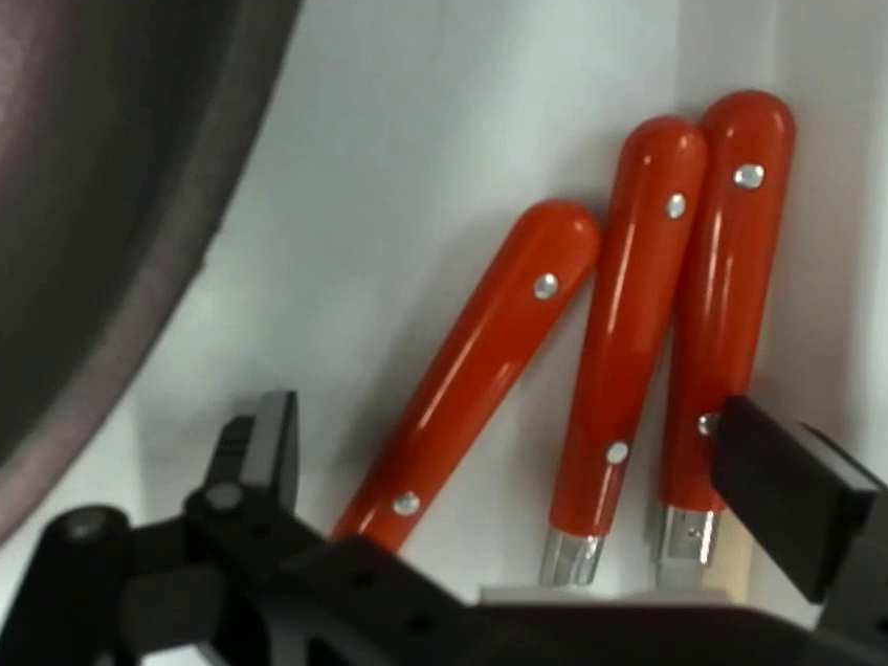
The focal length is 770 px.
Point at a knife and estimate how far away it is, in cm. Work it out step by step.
Pixel: (540, 266)
Opposite edges: (435, 356), (503, 398)
Size in the image = √((503 − 435)² + (398 − 356)²) = 80 px
Physical size ≈ 1.6 cm
Distance = focal length × physical size ÷ size in the image = 770 × 1.6 ÷ 80 = 15.4 cm
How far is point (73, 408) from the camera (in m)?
0.104
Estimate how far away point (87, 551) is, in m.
0.100
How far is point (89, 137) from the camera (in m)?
0.134
